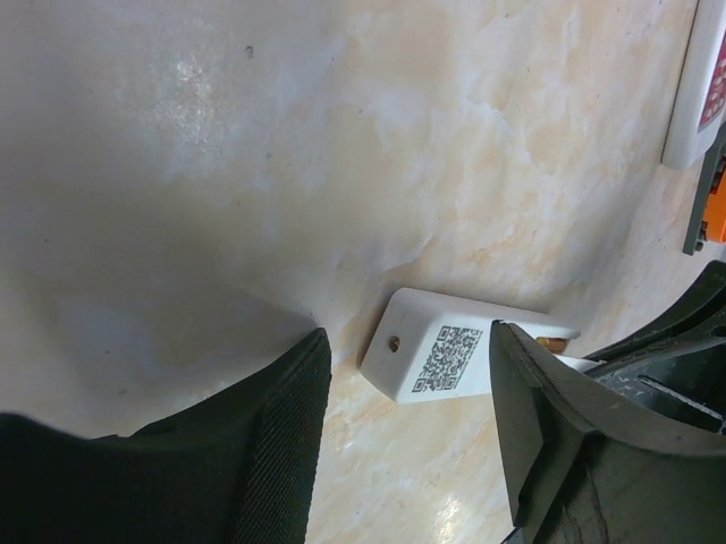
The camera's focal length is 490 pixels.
### Estimate the real-world distance between the spot at pixel (175, 73) and the spot at pixel (724, 151). I need it in centimetres. Round it. Just the number.
42

### Quick check: how far is the spot at pixel (614, 325) from the spot at pixel (251, 305) in centimetres? Round it. Just the number.
35

### Where along the depth axis is the spot at pixel (614, 325), counting from the camera in centimetres? Round it. Just the number.
38

### Measure the straight-line distance from the spot at pixel (78, 291) to the spot at pixel (395, 178). I need it in centimetres. Round it. Just the number.
9

